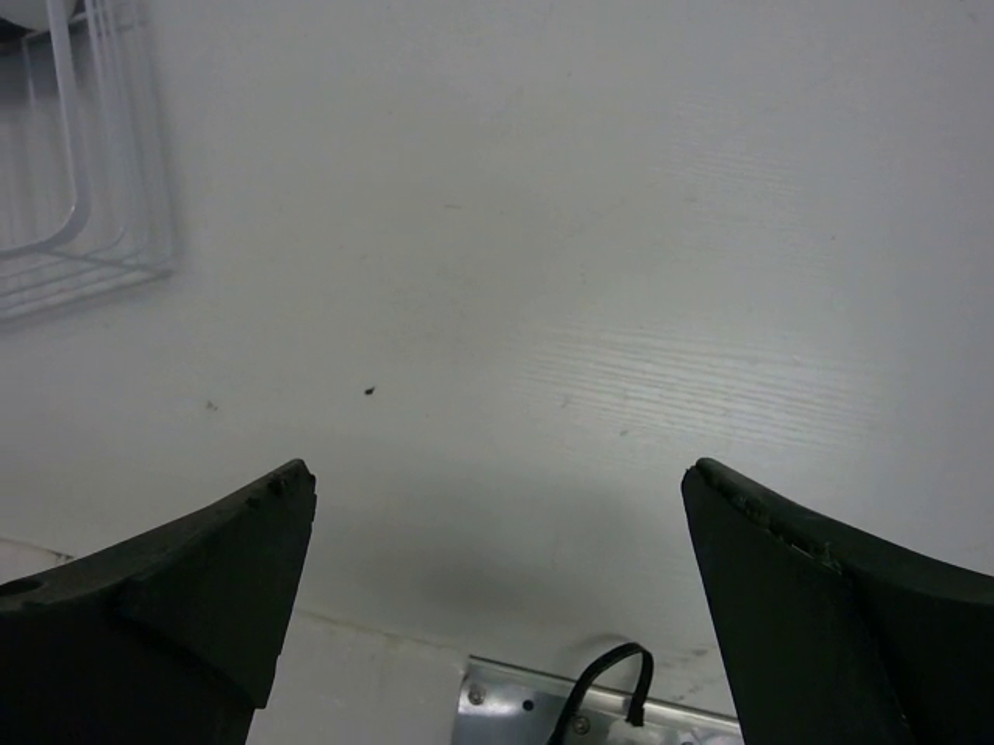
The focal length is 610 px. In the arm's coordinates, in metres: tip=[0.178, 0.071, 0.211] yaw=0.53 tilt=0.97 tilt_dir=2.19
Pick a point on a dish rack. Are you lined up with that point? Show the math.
Dish rack: at (84, 200)
Going straight down, the gripper lands at: (552, 461)
Offset right in the picture ≈ -0.228 m
Offset up in the picture ≈ 0.135 m
Picture right, in the arm's axes = (cos(yaw), sin(yaw)) = (cos(0.53), sin(0.53)) = (0.863, 0.506)
Picture up, in the arm's axes = (-sin(yaw), cos(yaw)) = (-0.506, 0.863)
Move = offset right × picture right + offset up × picture up = -0.228 × (0.863, 0.506) + 0.135 × (-0.506, 0.863) = (-0.265, 0.001) m
New position = tip + move = (0.178, 0.071) + (-0.265, 0.001) = (-0.087, 0.072) m
Length of the move = √((-0.265)² + 0.001²) = 0.265 m
Lined up (within 0.02 m)? 0.265 ≥ 0.02, so no
